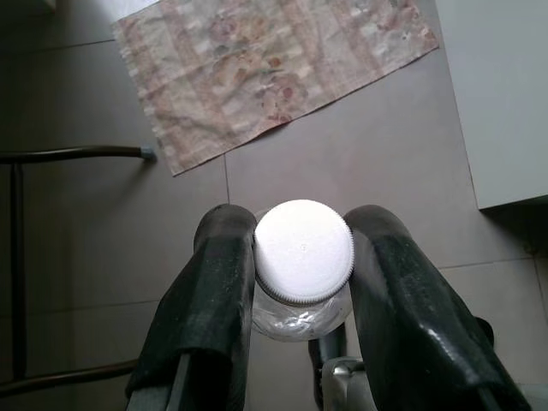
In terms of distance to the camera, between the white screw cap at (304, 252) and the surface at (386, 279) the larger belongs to the white screw cap at (304, 252).
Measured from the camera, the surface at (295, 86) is 29 in away.
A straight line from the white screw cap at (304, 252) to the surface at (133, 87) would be 31 in long.
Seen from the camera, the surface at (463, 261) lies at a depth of 26 in.
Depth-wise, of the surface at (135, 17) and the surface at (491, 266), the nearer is the surface at (491, 266).
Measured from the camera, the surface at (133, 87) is 30 in away.
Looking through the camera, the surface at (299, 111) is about 28 in away.
